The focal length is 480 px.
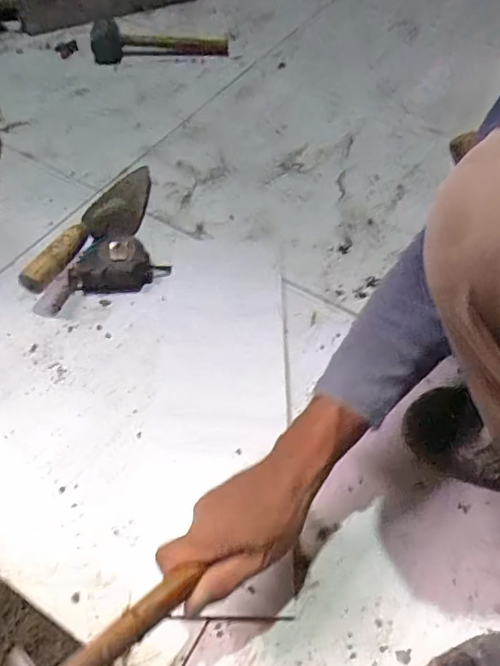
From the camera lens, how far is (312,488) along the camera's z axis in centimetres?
40.0

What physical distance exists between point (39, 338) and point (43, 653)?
365mm

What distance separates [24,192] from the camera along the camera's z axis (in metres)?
0.831

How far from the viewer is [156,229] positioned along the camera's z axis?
0.763 metres

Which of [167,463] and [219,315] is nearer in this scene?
[167,463]

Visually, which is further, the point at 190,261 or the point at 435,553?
the point at 190,261

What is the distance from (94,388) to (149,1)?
1.190 meters

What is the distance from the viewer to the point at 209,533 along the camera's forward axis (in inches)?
14.92

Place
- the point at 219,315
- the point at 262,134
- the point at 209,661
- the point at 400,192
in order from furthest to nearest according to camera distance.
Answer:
the point at 262,134 > the point at 400,192 > the point at 219,315 > the point at 209,661

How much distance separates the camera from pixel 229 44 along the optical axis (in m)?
1.067

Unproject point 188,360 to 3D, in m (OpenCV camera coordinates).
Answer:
(-0.082, 0.037, 0.644)

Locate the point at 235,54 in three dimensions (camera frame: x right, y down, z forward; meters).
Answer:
(-0.033, -0.616, 1.069)

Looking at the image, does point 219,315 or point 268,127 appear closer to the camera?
point 219,315

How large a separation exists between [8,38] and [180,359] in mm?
1003

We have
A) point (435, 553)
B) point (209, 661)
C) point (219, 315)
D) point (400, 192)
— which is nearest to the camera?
point (209, 661)

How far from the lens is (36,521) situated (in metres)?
0.520

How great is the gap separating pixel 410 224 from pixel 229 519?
0.602m

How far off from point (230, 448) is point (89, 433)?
171 mm

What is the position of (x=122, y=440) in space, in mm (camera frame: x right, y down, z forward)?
(-150, 127, 571)

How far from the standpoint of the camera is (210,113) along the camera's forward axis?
978 millimetres

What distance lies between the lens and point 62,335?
655mm

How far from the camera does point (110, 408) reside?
599 millimetres

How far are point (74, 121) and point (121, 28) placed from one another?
310mm
